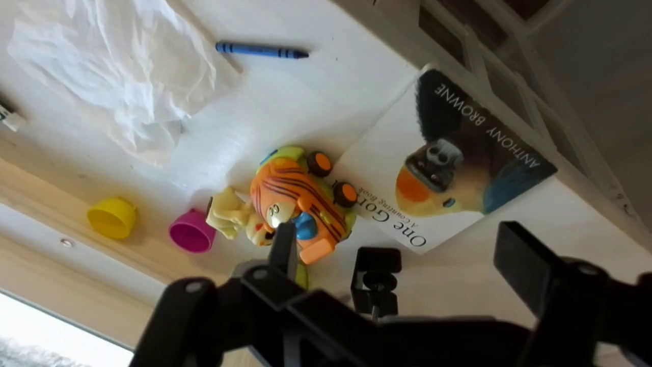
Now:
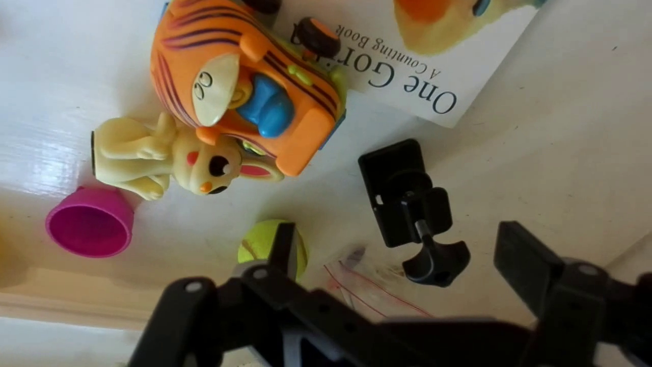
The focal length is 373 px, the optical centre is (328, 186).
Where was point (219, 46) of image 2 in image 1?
[287, 197]
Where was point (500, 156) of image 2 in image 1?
[455, 278]
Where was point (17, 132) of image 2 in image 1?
[171, 174]
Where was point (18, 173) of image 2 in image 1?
[162, 191]
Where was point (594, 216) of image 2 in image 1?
hidden
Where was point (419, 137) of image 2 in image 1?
[401, 250]
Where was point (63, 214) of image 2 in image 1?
[179, 226]
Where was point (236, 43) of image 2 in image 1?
[296, 199]
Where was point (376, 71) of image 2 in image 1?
[378, 213]
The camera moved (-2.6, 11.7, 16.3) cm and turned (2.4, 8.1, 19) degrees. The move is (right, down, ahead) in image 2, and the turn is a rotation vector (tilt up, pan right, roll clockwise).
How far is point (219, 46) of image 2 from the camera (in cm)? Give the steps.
Match in image 1: (287, 197)
Lens distortion: small
Without the rotation = (287, 197) rotated by (-2.4, -8.1, -19) degrees = (242, 235)
Parallax in y = 235 - 46 = 189 px
Pixels from centre = 235 - 186 = 49 px
Depth = (focal length * move down - pixels from centre * move ahead) / parallax = (373 * 11.7 - 49 * 16.3) / 189 = (4364.1 - 798.7) / 189 = 3565.4 / 189 = 18.9 cm
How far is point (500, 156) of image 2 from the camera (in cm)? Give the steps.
Match in image 1: (455, 278)
Lens distortion: small
Without the rotation = (455, 278) rotated by (-2.4, -8.1, -19) degrees = (425, 254)
Parallax in y = 254 - 156 = 98 px
Pixels from centre = 254 - 186 = 68 px
Depth = (focal length * move down - pixels from centre * move ahead) / parallax = (373 * 11.7 - 68 * 16.3) / 98 = (4364.1 - 1108.4) / 98 = 3255.7 / 98 = 33.2 cm
